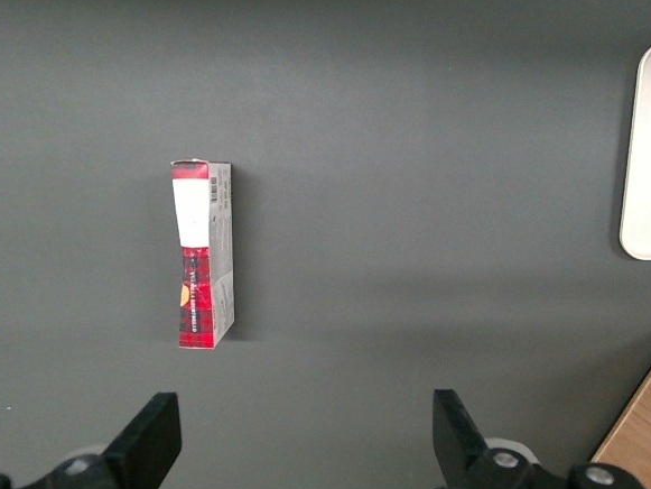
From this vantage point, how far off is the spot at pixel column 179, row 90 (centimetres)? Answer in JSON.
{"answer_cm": 52.0}
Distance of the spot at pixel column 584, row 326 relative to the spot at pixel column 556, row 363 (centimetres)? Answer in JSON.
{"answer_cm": 6.1}
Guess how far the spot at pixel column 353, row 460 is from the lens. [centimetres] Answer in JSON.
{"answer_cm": 59.6}
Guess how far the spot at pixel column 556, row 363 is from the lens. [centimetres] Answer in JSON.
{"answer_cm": 56.7}
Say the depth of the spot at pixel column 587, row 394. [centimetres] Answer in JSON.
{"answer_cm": 57.4}
